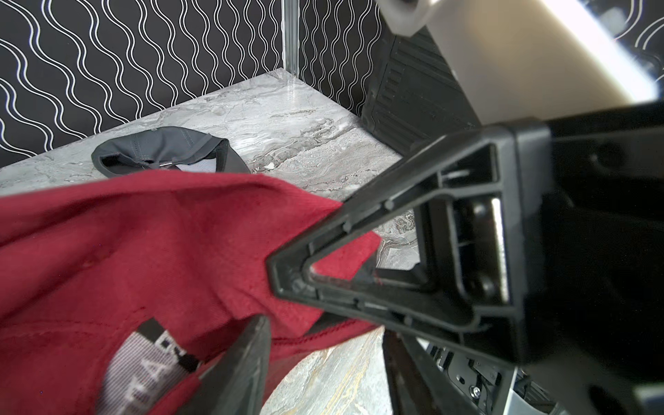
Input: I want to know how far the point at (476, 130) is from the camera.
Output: ~6.7cm
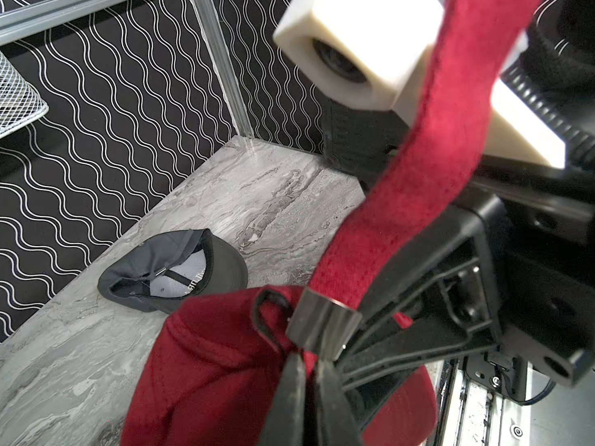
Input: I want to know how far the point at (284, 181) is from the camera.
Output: ~70.0cm
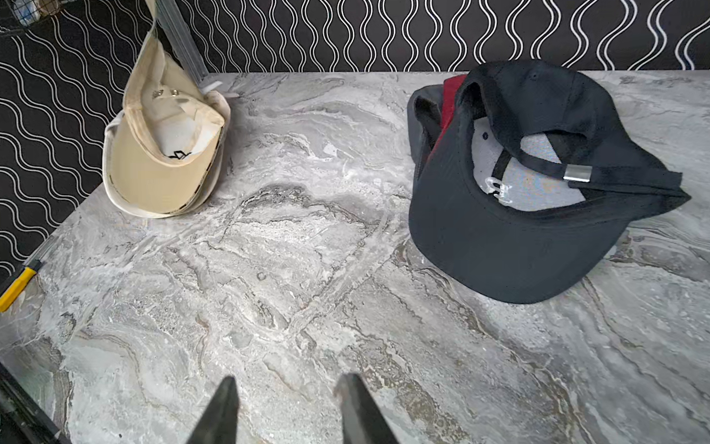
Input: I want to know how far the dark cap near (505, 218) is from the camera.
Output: ~37.9cm
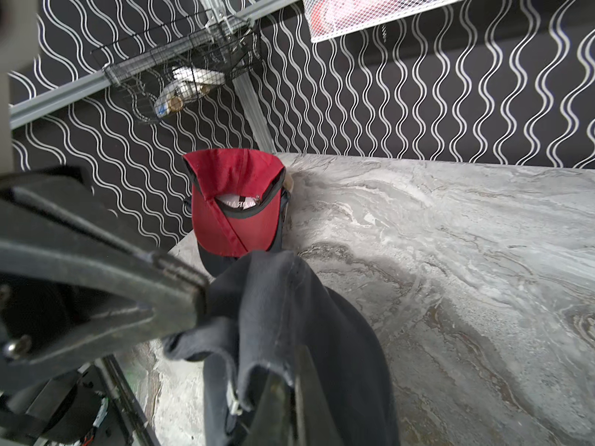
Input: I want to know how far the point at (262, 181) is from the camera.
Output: ~52.8cm
